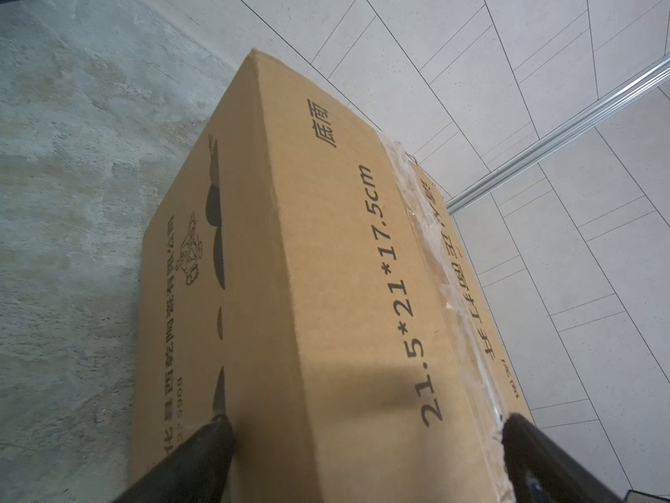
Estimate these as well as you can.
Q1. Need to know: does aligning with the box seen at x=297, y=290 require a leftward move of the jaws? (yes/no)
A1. yes

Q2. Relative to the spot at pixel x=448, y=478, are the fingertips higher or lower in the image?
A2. higher

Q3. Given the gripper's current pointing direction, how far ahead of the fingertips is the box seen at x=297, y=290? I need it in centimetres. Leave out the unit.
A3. 1.3

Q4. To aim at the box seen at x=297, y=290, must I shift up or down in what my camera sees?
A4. up

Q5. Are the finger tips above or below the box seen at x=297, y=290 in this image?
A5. below

